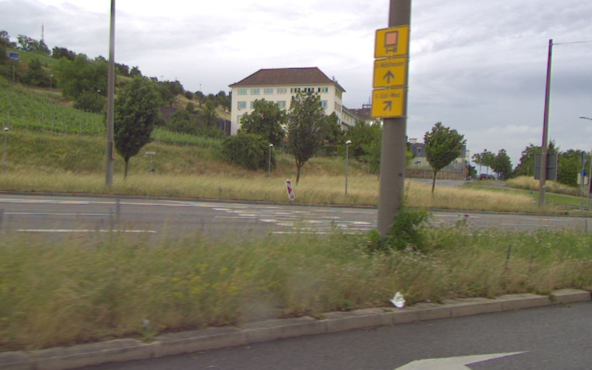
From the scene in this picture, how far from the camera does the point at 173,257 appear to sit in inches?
287

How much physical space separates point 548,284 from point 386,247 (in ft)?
8.19

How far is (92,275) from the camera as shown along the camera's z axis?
5749 mm

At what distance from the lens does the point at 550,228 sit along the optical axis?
13449mm

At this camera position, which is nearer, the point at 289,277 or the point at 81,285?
the point at 81,285

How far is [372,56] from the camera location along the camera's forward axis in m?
9.50

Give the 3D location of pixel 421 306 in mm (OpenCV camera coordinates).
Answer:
(1445, 1382, 7096)

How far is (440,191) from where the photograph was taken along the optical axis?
4518 centimetres

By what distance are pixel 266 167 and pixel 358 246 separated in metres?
57.9

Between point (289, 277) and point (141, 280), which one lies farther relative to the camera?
point (289, 277)

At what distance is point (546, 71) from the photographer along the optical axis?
43.3 m

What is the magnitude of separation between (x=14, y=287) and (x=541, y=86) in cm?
4340

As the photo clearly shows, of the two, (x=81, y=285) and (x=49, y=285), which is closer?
(x=49, y=285)

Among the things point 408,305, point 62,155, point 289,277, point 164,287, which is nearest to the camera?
point 164,287

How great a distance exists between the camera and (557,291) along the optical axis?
8.85 metres

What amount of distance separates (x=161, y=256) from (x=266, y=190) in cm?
2515

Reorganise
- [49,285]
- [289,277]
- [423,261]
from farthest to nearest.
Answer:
[423,261] → [289,277] → [49,285]

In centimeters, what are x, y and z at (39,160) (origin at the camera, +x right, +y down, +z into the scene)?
(-2421, -226, 5163)

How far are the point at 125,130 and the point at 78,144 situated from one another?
23.6m

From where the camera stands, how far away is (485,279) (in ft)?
27.2

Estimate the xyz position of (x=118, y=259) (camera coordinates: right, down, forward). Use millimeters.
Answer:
(-2157, 866, 6773)

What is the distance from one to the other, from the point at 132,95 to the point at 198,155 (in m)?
28.6

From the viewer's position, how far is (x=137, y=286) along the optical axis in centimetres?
612
